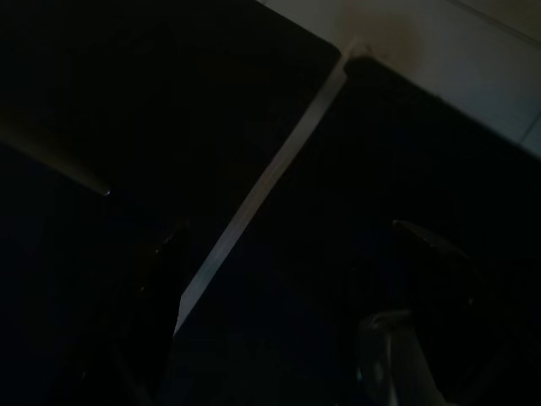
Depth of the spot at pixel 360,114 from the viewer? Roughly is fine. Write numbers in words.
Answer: twenty-four inches
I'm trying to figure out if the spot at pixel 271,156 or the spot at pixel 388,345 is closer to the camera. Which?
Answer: the spot at pixel 388,345
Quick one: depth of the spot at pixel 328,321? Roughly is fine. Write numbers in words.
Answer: twenty-four inches
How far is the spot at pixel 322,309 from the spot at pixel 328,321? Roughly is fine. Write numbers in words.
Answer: one inch
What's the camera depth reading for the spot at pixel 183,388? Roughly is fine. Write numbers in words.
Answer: twenty-four inches
